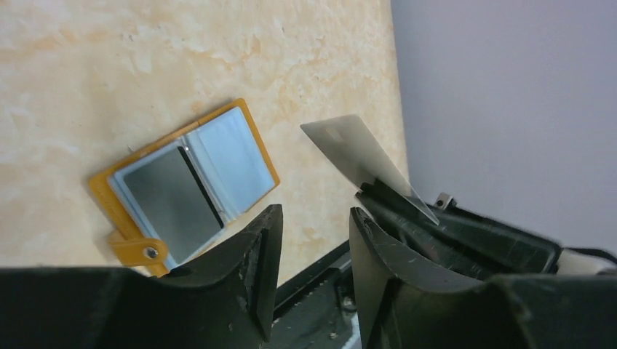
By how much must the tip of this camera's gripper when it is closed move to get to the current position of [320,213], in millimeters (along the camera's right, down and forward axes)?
(10, 35, 291)

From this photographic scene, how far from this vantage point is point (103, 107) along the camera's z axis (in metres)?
0.227

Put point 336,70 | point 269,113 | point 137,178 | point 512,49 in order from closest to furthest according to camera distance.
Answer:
point 137,178 → point 269,113 → point 336,70 → point 512,49

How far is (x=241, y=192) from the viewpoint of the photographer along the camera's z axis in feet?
1.027

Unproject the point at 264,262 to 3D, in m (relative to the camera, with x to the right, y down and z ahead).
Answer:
(-0.015, 0.028, 0.098)

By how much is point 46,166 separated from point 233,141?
143mm

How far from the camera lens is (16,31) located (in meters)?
0.191

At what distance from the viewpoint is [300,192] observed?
0.406 metres

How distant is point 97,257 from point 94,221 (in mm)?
26

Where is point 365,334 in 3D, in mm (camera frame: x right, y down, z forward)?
(16, 49, 96)

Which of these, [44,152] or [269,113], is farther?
[269,113]

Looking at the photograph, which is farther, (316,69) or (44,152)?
(316,69)

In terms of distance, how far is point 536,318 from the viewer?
30 millimetres

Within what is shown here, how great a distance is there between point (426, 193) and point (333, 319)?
0.430 metres

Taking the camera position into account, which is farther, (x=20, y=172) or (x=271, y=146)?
(x=271, y=146)

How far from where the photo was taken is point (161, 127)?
0.860ft

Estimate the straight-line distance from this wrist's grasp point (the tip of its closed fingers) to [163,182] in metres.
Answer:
0.157

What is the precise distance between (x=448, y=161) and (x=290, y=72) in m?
0.476

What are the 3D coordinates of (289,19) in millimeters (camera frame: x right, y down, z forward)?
(-30, -197, 399)

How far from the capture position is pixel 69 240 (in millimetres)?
208

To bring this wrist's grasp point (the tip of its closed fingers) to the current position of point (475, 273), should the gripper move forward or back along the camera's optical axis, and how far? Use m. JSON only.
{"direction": "forward", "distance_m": 0.047}

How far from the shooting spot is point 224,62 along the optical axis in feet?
1.033

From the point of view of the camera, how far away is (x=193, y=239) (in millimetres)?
269

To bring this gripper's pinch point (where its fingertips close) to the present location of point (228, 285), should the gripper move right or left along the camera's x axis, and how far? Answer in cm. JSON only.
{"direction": "left", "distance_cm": 1.7}

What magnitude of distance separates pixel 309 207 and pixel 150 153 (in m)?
0.222

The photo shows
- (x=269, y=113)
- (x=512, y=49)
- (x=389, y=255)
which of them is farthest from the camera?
(x=512, y=49)

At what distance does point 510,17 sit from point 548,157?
0.280 m
